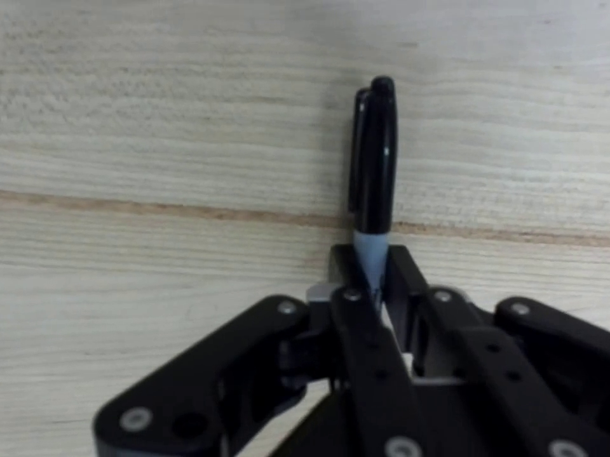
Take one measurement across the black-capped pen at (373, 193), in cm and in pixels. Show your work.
True size ≈ 1.5 cm
Edge pixels: (349, 191), (393, 195)
Size in the image = sqrt((393 - 349)^2 + (195 - 191)^2) = 44 px
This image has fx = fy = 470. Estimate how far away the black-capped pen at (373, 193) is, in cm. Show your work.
Depth = focal length * true size / size in the image = 470 * 1.5 / 44 = 16.0 cm
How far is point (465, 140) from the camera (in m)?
0.166
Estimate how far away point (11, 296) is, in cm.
16.2
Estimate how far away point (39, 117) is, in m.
0.146
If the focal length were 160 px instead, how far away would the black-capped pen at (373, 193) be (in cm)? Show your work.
Depth = focal length * true size / size in the image = 160 * 1.5 / 44 = 5.5 cm
